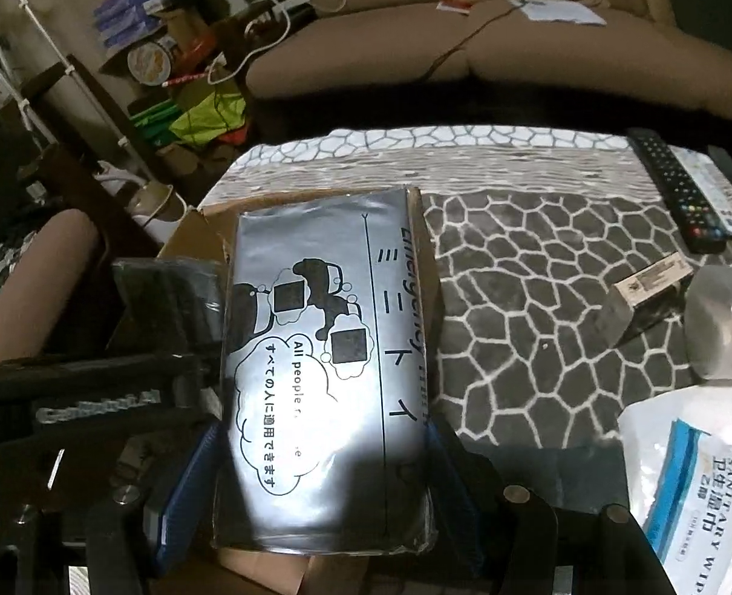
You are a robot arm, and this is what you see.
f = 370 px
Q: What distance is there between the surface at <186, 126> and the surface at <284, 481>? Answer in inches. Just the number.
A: 53.1
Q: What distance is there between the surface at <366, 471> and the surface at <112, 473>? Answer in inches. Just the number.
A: 6.9
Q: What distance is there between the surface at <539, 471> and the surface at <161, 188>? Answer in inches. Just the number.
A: 49.0
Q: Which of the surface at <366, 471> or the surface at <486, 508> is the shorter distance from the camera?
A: surface at <486, 508>
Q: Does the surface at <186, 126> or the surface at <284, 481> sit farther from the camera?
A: surface at <186, 126>
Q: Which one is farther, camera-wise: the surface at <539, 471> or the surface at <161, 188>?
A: surface at <161, 188>
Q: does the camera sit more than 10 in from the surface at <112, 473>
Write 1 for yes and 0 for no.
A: 0
